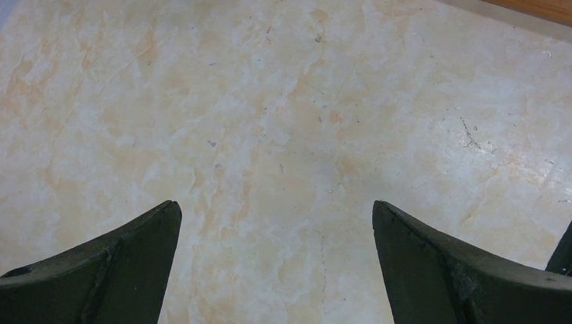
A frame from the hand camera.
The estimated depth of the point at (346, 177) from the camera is 32 centimetres.
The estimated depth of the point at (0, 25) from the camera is 47 centimetres.
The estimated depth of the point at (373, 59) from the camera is 33 centimetres.
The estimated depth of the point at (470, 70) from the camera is 31 centimetres.
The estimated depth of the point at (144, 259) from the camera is 11 centimetres.
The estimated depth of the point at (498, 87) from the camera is 30 centimetres.
